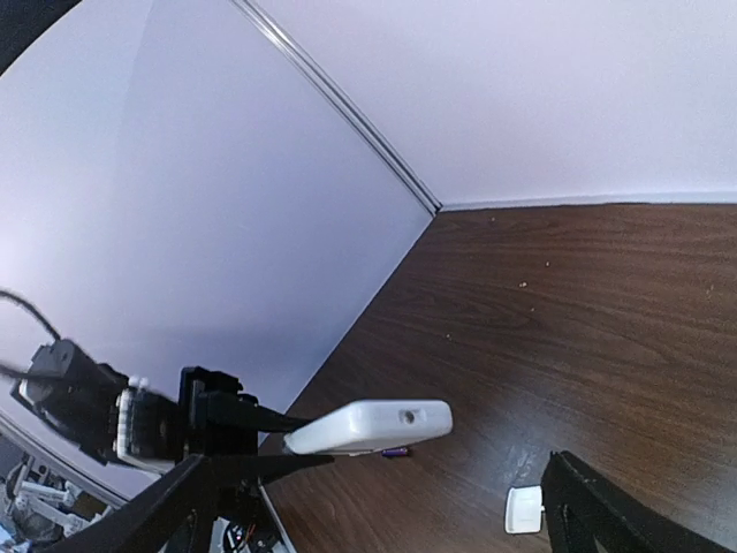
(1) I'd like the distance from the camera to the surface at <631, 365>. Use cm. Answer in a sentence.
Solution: The range from the camera to the surface at <631, 365> is 34.9 centimeters.
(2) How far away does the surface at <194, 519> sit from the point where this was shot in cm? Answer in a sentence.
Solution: The distance from the camera to the surface at <194, 519> comes out to 7.9 centimeters.
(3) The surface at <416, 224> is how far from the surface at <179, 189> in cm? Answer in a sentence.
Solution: Between the surface at <179, 189> and the surface at <416, 224>, the distance is 55.8 centimeters.
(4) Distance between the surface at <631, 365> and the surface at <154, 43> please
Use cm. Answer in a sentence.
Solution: Measured in 3D, the distance from the surface at <631, 365> to the surface at <154, 43> is 96.7 centimeters.
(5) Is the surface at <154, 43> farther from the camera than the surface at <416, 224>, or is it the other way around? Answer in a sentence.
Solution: Out of the surface at <154, 43> and the surface at <416, 224>, the one further from the camera is the surface at <416, 224>.
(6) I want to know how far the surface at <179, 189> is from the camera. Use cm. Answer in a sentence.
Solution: Seen from the camera, the surface at <179, 189> lies at a depth of 68.5 centimeters.
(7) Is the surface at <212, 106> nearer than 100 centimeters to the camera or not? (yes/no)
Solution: yes
